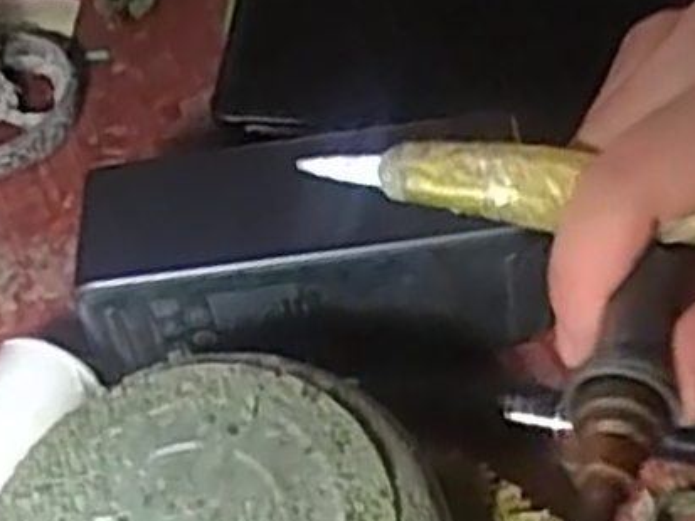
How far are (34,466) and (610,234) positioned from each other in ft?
0.457

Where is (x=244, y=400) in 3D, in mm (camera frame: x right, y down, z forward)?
(-23, 32, 278)

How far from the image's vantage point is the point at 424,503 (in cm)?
26.4

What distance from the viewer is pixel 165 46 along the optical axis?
1.572 feet

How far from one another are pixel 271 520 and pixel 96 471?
42 mm

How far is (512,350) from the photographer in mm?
366

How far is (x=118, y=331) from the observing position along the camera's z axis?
344 millimetres

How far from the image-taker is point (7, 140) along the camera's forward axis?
0.452 metres

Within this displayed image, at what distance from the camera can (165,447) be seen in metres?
0.273

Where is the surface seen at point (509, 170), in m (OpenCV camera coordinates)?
(0.038, -0.021, 0.289)

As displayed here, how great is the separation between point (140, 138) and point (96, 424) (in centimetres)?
19.2

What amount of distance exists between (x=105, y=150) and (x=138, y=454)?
19.6 cm

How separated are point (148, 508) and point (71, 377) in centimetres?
9.3

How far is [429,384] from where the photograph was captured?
358 millimetres

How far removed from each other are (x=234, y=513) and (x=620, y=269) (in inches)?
4.01

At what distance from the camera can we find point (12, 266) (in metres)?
0.413

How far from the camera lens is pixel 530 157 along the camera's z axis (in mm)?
289

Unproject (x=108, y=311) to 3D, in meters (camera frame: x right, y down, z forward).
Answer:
(-0.065, 0.014, 0.337)
